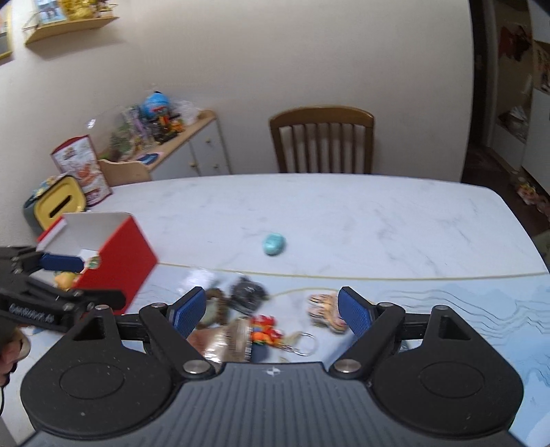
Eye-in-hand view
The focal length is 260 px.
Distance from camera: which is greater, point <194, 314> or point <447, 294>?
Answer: point <447, 294>
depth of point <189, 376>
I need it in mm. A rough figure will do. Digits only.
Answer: 52
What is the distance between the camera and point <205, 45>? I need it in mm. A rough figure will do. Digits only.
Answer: 946
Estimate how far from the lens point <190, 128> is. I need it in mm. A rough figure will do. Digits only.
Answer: 1051
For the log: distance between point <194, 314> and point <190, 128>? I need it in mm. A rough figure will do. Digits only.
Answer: 1112
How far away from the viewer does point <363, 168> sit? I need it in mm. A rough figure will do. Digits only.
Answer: 1061
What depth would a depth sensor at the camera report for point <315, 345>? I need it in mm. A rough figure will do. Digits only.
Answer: 279
